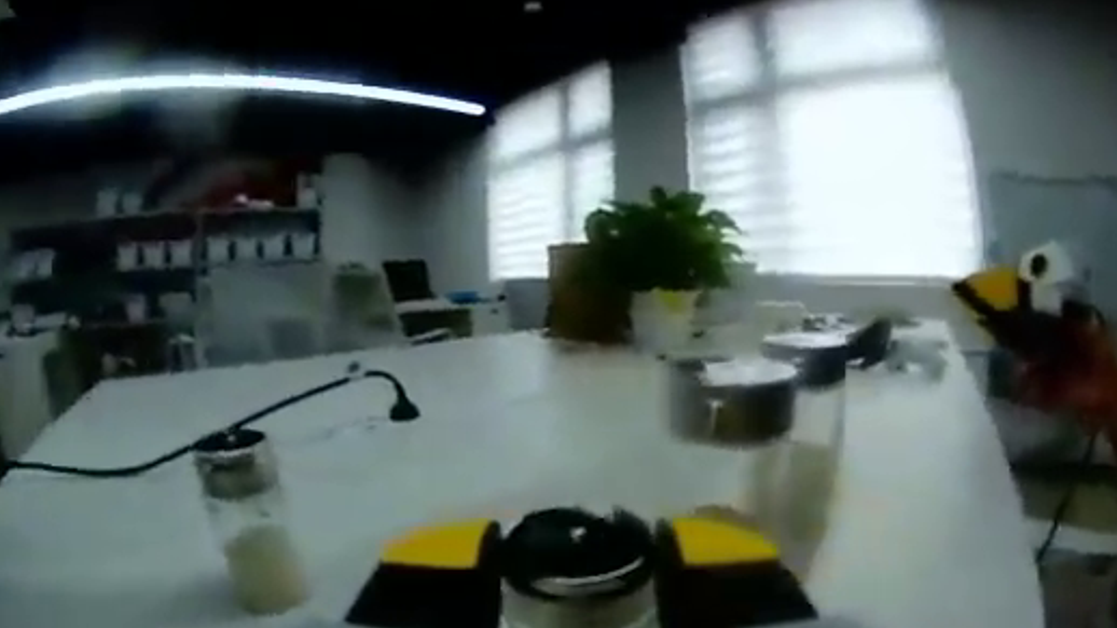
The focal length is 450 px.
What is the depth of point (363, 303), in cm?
190.7
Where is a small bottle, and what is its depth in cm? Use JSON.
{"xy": [236, 467], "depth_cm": 15.5}
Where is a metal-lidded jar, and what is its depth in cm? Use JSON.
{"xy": [576, 566], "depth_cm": 9.5}
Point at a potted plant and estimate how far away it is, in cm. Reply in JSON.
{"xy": [663, 251], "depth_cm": 99.0}
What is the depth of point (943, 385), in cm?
53.0
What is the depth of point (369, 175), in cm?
480.5
